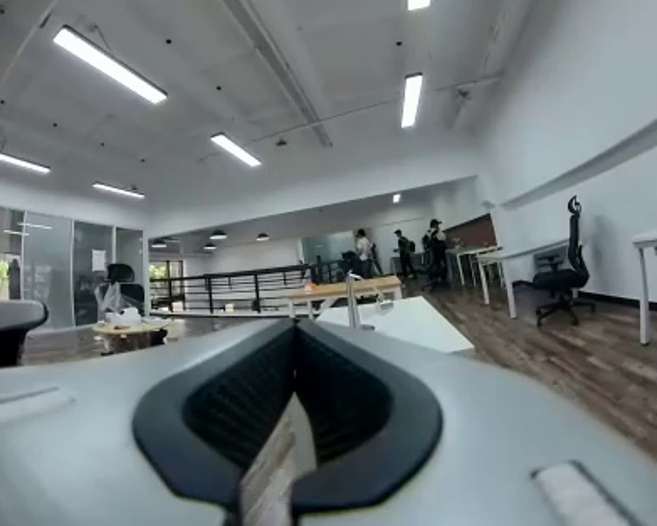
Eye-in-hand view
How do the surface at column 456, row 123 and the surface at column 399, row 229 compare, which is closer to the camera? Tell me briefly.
Closer: the surface at column 456, row 123
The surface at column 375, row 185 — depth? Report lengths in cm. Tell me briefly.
Depth: 456 cm.
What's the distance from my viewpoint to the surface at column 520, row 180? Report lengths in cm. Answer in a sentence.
The camera is 311 cm from the surface at column 520, row 180.
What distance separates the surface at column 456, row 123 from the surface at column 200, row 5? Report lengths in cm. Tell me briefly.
About 434 cm apart.
